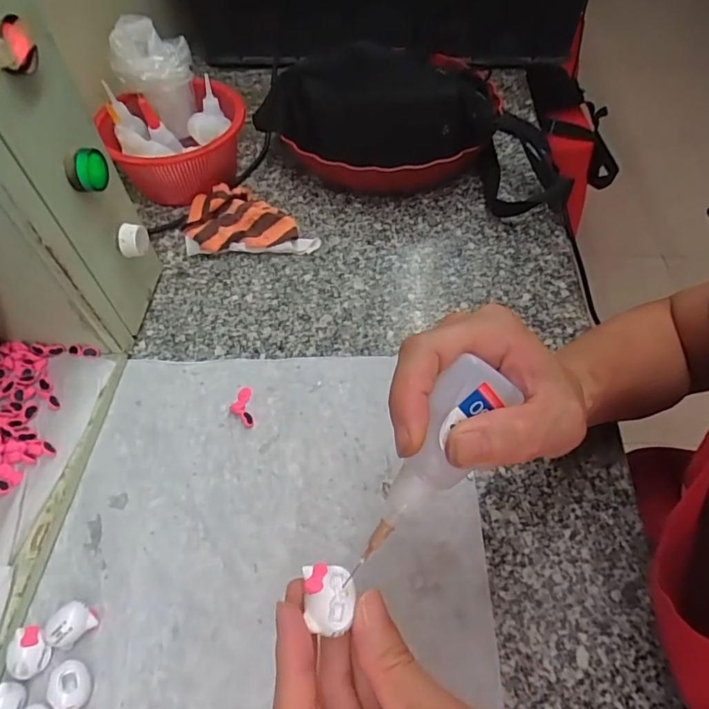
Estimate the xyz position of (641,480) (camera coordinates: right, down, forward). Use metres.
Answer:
(0.259, 0.114, 0.454)

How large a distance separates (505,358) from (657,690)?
0.233 m

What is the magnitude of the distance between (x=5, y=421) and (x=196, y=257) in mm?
217

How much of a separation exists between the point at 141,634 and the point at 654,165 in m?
1.863

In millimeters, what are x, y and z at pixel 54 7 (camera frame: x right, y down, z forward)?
(-546, -630, 913)

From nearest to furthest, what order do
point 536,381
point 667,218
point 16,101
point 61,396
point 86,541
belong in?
point 536,381 → point 16,101 → point 86,541 → point 61,396 → point 667,218

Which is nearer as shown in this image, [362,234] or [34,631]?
[34,631]

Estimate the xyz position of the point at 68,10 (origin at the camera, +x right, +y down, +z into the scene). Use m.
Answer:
(-0.531, -0.639, 0.933)

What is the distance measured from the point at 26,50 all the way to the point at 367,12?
21.07 inches

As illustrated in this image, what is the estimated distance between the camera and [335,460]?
370 mm

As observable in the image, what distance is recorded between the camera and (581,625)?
30.5 cm

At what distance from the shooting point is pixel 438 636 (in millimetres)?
304

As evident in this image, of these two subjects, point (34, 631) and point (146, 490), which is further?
point (146, 490)

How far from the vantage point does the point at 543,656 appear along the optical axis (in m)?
0.297

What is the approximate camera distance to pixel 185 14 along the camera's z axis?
69.0cm

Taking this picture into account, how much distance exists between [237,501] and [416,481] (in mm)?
200

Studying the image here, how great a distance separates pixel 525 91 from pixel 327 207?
1.119 feet

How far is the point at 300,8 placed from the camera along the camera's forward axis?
683mm

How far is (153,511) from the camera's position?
348 mm

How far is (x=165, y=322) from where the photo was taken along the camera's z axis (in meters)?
0.450

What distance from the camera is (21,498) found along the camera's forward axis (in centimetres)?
33.7

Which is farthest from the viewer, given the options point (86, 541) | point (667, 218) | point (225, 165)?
point (667, 218)

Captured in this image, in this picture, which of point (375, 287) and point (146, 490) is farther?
point (375, 287)
